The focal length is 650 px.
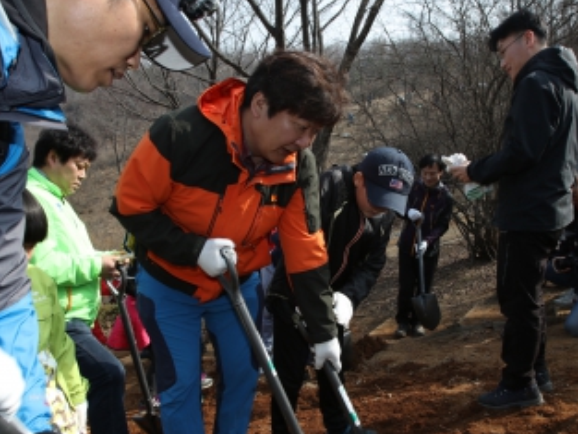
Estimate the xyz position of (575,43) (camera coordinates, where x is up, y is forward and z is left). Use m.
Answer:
(2.12, 7.94, -3.51)

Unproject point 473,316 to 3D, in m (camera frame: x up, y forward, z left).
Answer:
(-1.01, 6.47, -1.86)

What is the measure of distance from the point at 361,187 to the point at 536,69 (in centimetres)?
129

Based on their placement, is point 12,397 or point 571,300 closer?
point 12,397

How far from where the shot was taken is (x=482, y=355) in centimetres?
510

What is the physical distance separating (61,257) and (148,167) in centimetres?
84

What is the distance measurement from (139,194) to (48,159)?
1.20 meters

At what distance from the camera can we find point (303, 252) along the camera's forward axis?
339cm

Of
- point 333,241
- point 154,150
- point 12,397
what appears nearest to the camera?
point 12,397

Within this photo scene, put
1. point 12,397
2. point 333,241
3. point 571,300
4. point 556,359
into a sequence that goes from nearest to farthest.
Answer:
1. point 12,397
2. point 333,241
3. point 556,359
4. point 571,300

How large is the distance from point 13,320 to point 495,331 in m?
4.71

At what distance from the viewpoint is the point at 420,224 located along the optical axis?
22.2ft

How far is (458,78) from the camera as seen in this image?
8.54 meters

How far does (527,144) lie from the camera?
12.4ft

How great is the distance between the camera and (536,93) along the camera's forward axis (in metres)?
3.79

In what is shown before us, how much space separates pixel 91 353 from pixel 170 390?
55 centimetres

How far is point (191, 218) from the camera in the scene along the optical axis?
3.20m

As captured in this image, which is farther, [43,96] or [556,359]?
[556,359]

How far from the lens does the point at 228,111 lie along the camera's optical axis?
10.3 ft

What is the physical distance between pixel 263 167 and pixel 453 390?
230 cm

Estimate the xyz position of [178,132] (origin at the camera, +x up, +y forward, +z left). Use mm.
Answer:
(385, 3041, 502)

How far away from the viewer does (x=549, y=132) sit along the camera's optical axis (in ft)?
12.3

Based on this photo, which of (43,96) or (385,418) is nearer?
(43,96)
